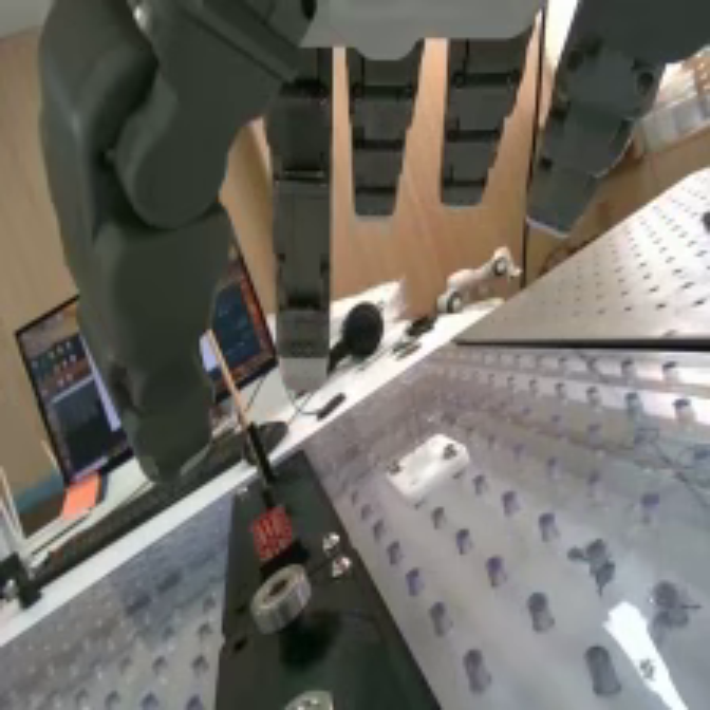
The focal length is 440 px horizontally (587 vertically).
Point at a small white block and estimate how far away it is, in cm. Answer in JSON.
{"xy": [426, 467], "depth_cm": 23.5}
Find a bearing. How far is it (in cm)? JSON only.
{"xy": [286, 594], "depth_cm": 16.4}
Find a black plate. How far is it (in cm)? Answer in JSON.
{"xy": [353, 667], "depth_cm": 14.0}
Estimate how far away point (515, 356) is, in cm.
33.2
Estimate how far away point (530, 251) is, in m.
3.128
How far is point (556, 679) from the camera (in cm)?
11.2
